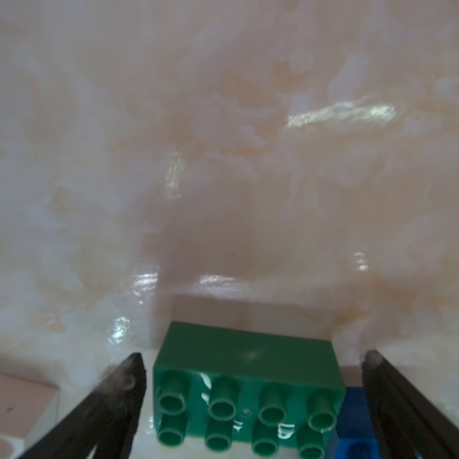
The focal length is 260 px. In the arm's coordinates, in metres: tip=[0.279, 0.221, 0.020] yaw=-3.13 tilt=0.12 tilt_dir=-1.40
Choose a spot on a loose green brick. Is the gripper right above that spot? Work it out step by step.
Loose green brick: pixel (248, 385)
Spot straight below the gripper: (249, 372)
Gap right in the image ≈ -0.001 m
Gap up in the image ≈ 0.006 m (measured parallel to the ground, though from here the point appears below the landing spot)
Image right, in the arm's axes = (cos(yaw), sin(yaw)) = (cos(-3.13), sin(-3.13)) = (-1.000, -0.012)
Image up, in the arm's axes = (-sin(yaw), cos(yaw)) = (0.012, -1.000)
Move = gap right · image right + gap up · image up = -0.001 · (-1.000, -0.012) + 0.006 · (0.012, -1.000) = (0.001, -0.006) m
Target = tip + move = (0.279, 0.221) + (0.001, -0.006) = (0.280, 0.215) m
Length of the move = √(0.001² + (-0.006)²) = 0.006 m
Lined up (within 0.02 m)? 0.006 < 0.02, so yes
